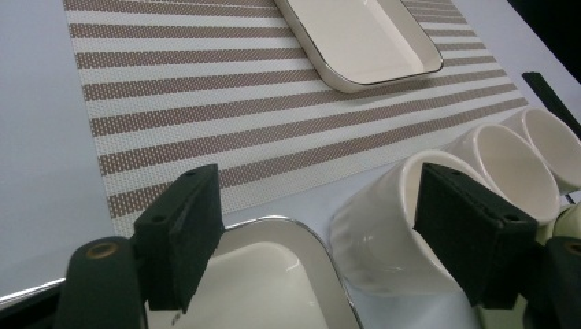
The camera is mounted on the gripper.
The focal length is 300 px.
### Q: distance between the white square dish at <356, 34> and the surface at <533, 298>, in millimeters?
It comes to 269mm.

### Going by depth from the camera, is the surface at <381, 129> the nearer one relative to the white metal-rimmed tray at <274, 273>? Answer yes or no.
No.

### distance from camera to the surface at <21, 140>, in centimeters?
14cm, roughly.

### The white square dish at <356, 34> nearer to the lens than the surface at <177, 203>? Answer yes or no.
No.

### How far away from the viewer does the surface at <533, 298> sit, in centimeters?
Depth: 7cm.

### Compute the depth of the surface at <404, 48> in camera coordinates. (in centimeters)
About 30cm.

